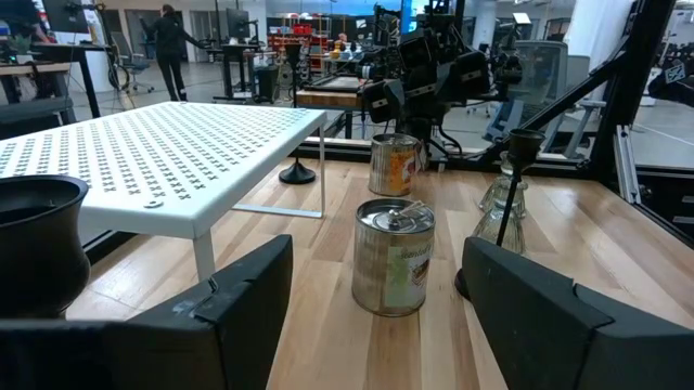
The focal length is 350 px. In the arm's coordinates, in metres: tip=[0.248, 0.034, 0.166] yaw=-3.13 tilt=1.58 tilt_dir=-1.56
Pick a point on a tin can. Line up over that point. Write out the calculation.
Tin can: pixel (393, 257)
Where the gripper would land: below the picture
Offset right in the picture: about 0.030 m
Offset up in the picture: about 0.176 m
Picture right, in the arm's axes = (cos(yaw), sin(yaw)) = (cos(-3.13), sin(-3.13)) = (-1.000, -0.012)
Picture up, in the arm's axes = (-sin(yaw), cos(yaw)) = (0.012, -1.000)
Move = offset right * picture right + offset up * picture up = 0.030 * (-1.000, -0.012) + 0.176 * (0.012, -1.000) = (-0.028, -0.176) m
New position = tip + move = (0.248, 0.034) + (-0.028, -0.176) = (0.220, -0.142) m
Length of the move = sqrt((-0.028)^2 + (-0.176)^2) = 0.178 m
Lined up before moving (within 0.02 m)? 0.178 >= 0.02, so no
